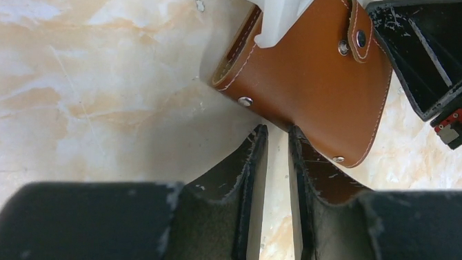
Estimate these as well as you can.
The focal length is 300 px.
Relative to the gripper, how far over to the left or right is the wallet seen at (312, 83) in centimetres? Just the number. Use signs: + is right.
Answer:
2
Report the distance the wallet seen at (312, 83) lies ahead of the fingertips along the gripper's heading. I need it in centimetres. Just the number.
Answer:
2
